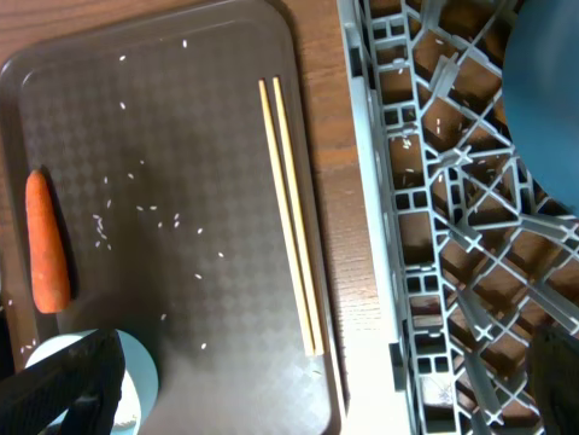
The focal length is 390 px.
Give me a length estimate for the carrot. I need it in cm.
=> About 13.2 cm
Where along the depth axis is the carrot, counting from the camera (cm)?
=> About 36.3 cm
